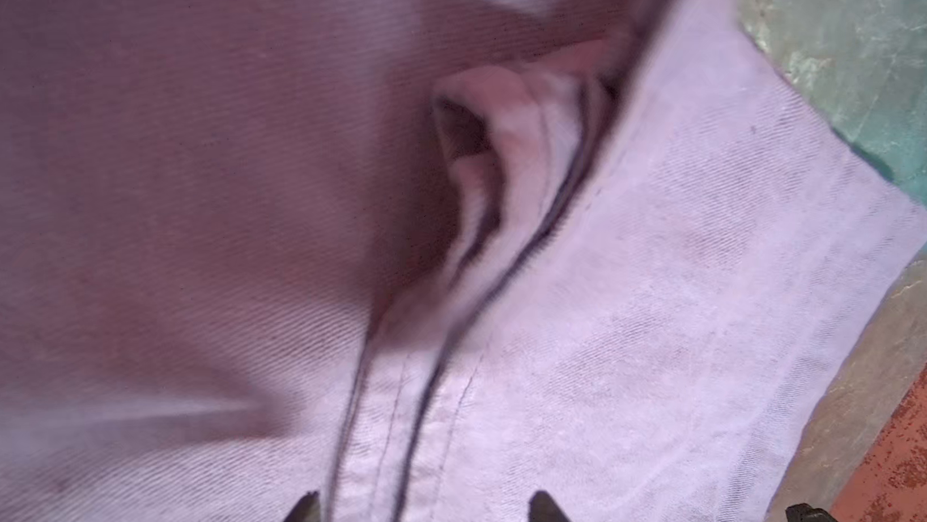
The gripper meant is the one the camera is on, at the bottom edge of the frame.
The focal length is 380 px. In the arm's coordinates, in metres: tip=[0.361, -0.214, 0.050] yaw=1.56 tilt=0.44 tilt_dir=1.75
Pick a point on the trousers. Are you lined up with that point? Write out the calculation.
Trousers: pixel (650, 312)
Going straight down, the gripper lands at: (374, 424)
Error right in the image: about 0.103 m
Error up in the image: about 0.025 m
Image right, in the arm's axes = (cos(yaw), sin(yaw)) = (cos(1.56), sin(1.56)) = (0.011, 1.000)
Image up, in the arm's axes = (-sin(yaw), cos(yaw)) = (-1.000, 0.011)
Move = error right * image right + error up * image up = 0.103 * (0.011, 1.000) + 0.025 * (-1.000, 0.011) = (-0.024, 0.103) m
New position = tip + move = (0.361, -0.214) + (-0.024, 0.103) = (0.337, -0.111) m
Distance to move = sqrt((-0.024)^2 + 0.103^2) = 0.106 m
Lined up (within 0.02 m)? 0.106 >= 0.02, so no
